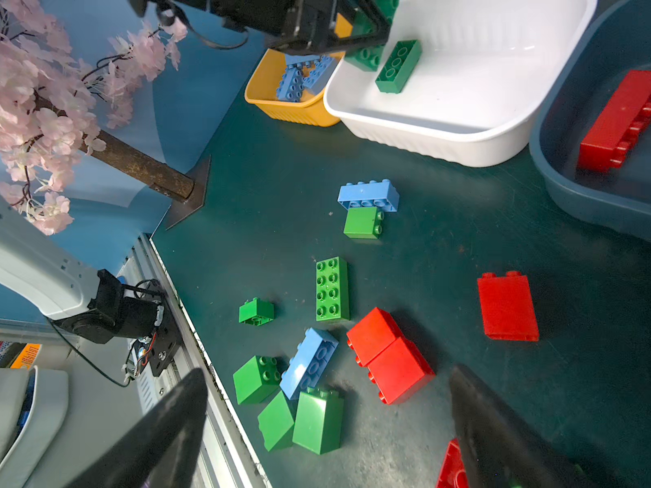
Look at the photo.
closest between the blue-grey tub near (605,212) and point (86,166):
the blue-grey tub near (605,212)
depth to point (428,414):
23.4 cm
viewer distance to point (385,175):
33.6 cm
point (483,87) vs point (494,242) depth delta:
5.1 cm
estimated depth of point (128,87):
53.7 cm
